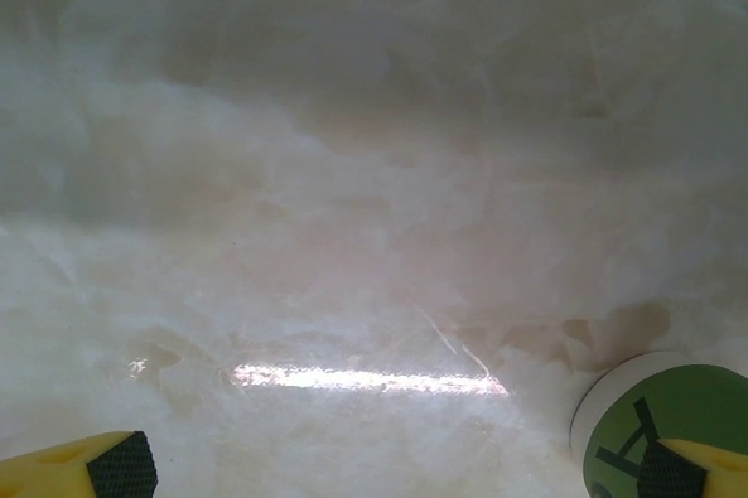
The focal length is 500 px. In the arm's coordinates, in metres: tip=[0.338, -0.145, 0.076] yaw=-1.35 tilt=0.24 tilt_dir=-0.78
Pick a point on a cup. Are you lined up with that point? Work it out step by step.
Cup: pixel (679, 409)
Going straight down, the gripper lands at: (355, 326)
Error right in the image ≈ 0.091 m
Error up in the image ≈ -0.019 m
Image right, in the arm's axes = (cos(yaw), sin(yaw)) = (cos(-1.35), sin(-1.35)) = (0.219, -0.976)
Image up, in the arm's axes = (-sin(yaw), cos(yaw)) = (0.976, 0.219)
Move = error right * image right + error up * image up = 0.091 * (0.219, -0.976) + (-0.019) * (0.976, 0.219) = (0.001, -0.093) m
Target = tip + move = (0.338, -0.145) + (0.001, -0.093) = (0.339, -0.238) m
Distance to move = sqrt(0.001^2 + (-0.093)^2) = 0.093 m
Lined up (within 0.02 m)? 0.093 >= 0.02, so no
